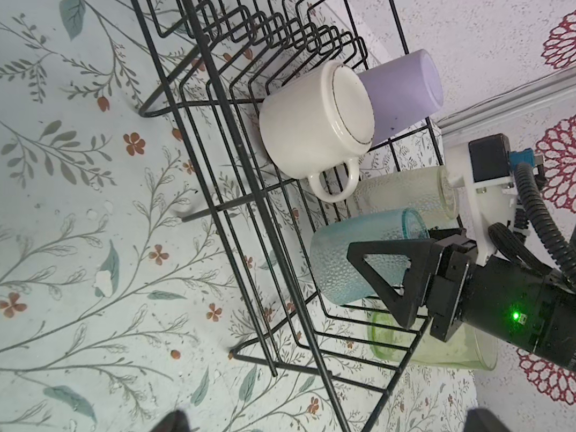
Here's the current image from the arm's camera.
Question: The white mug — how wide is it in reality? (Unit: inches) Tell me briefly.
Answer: It measures about 4.1 inches.

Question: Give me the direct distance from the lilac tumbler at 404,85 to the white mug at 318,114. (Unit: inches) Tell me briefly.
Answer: Around 4.5 inches.

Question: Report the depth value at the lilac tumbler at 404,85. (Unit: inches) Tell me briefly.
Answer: It's 14.3 inches away.

